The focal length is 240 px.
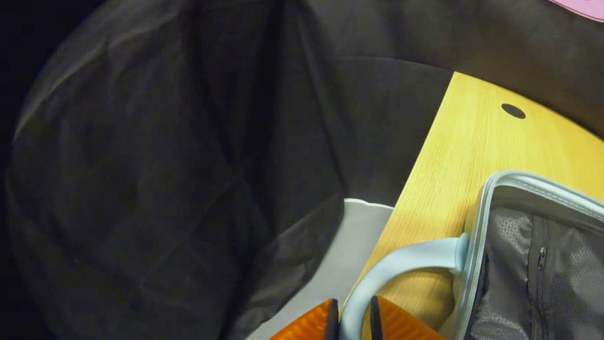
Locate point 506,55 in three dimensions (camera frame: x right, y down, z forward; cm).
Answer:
(41.2, -32.2, 32.7)

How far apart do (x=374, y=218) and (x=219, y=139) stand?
729mm

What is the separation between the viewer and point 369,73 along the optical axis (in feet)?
1.874

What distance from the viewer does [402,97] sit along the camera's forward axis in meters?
0.576

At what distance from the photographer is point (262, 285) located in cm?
71.7

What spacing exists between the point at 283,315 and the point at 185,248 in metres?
0.555

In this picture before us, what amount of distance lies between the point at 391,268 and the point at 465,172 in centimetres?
18.6

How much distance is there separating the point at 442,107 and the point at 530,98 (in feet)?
1.016

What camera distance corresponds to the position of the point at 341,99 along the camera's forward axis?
26.29 inches

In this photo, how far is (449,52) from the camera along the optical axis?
0.420 meters

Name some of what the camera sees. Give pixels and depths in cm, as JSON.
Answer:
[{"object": "grey floor", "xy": [341, 250], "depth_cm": 86.4}]

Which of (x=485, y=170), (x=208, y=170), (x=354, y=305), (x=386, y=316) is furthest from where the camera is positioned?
(x=208, y=170)

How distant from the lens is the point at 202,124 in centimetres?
38.1

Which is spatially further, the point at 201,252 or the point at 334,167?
the point at 334,167

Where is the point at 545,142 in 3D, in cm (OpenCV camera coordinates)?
(42.0, -8.1, 25.9)

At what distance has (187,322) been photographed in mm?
420

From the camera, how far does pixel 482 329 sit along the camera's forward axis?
0.309 feet

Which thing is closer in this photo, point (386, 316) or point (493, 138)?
point (386, 316)
